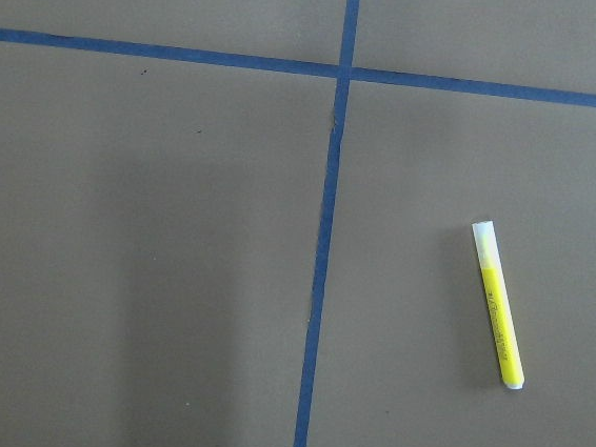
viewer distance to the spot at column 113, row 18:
388 millimeters
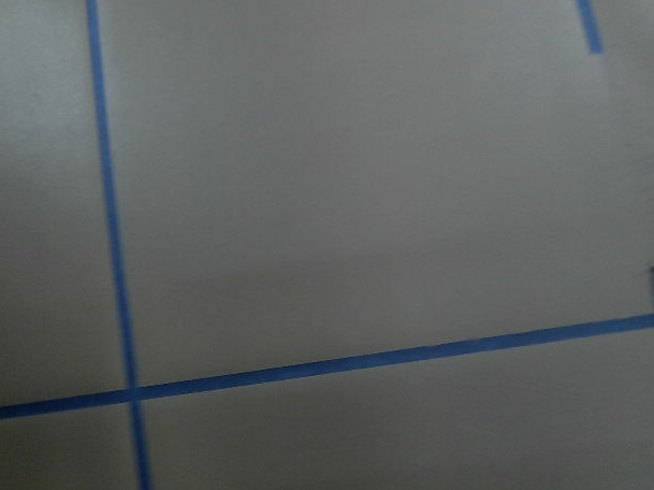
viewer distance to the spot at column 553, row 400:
374 millimeters
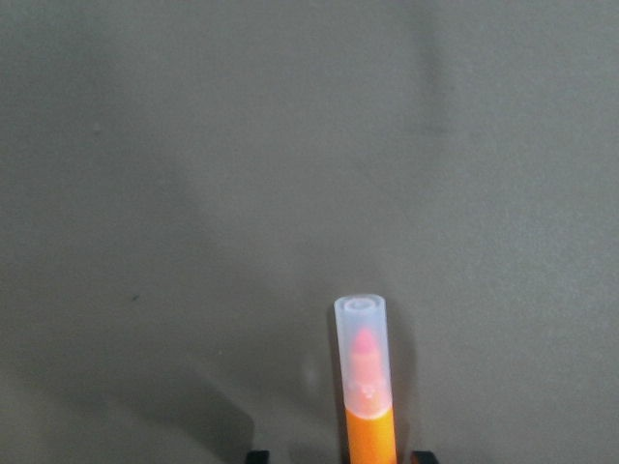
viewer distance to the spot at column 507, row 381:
154 millimeters
